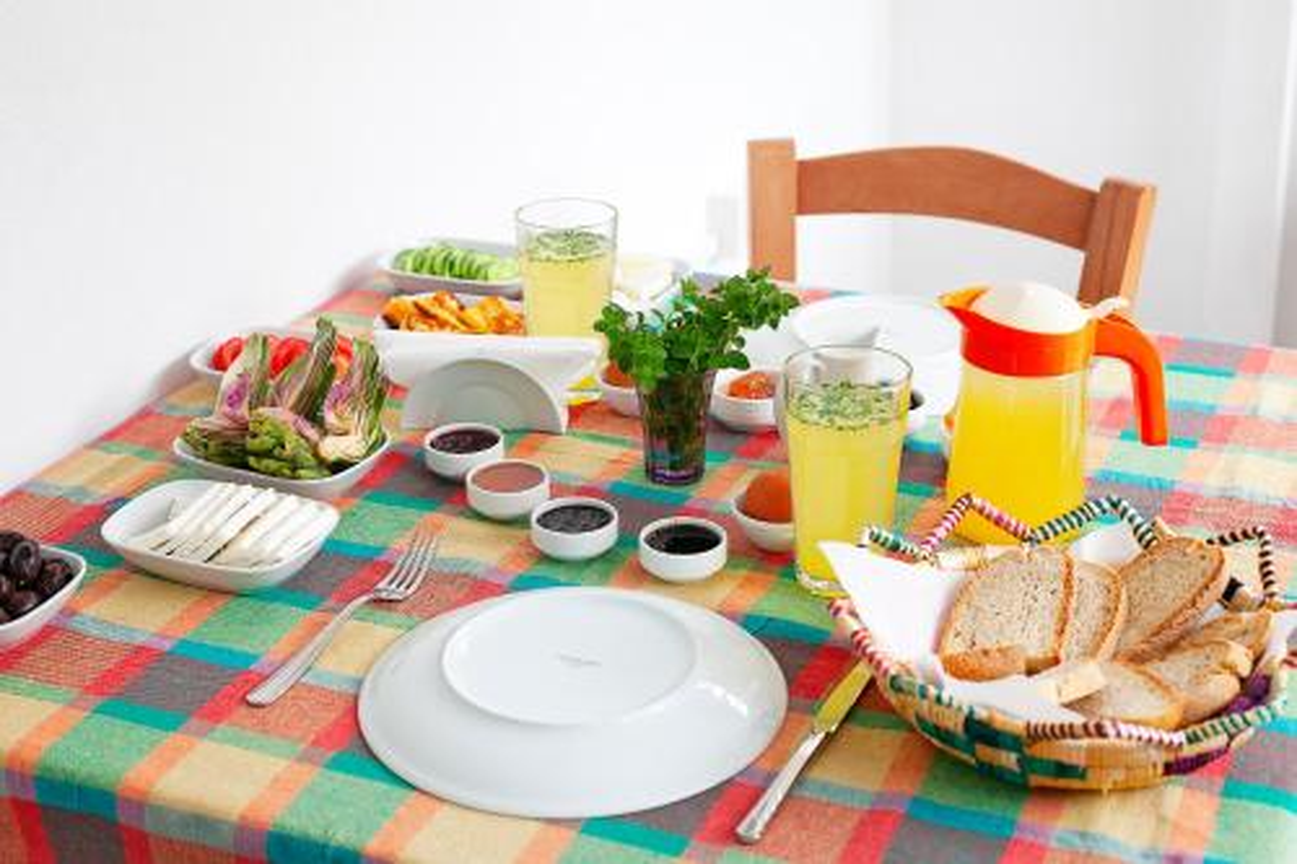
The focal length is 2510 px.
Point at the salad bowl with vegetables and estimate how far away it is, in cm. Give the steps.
Position in the image: (294, 419)
Endpoints: (175, 452), (385, 393)
Apparent span = √((385 - 175)² + (452 - 393)²) = 218 px
Actual span ≈ 16.0 cm
Depth = focal length · actual span / apparent span = 2510 · 16.0 / 218 = 184.2 cm
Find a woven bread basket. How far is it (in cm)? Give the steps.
Position in the image: (1064, 740)
Endpoints: (852, 642), (1277, 709)
Apparent span = √((1277 - 852)² + (709 - 642)²) = 430 px
Actual span ≈ 24.3 cm
Depth = focal length · actual span / apparent span = 2510 · 24.3 / 430 = 141.8 cm
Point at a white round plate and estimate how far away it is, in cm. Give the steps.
Position in the image: (571, 704)
Endpoints: (359, 709), (784, 694)
Apparent span = √((784 - 359)² + (709 - 694)²) = 425 px
Actual span ≈ 25.8 cm
Depth = focal length · actual span / apparent span = 2510 · 25.8 / 425 = 152.4 cm
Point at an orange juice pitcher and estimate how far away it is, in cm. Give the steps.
Position in the image: (1036, 398)
Endpoints: (987, 540), (1070, 297)
Apparent span = √((1070 - 987)² + (540 - 297)²) = 257 px
Actual span ≈ 17.3 cm
Depth = focal length · actual span / apparent span = 2510 · 17.3 / 257 = 169.0 cm
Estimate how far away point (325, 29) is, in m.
2.156
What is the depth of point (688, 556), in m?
1.672
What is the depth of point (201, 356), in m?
2.029
